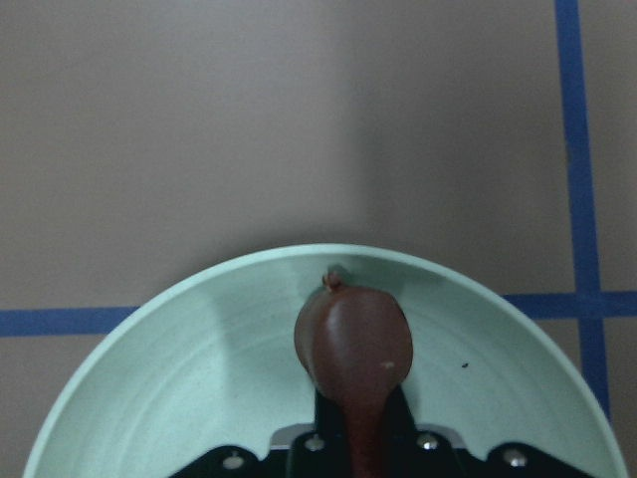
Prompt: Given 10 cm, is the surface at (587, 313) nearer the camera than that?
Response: no

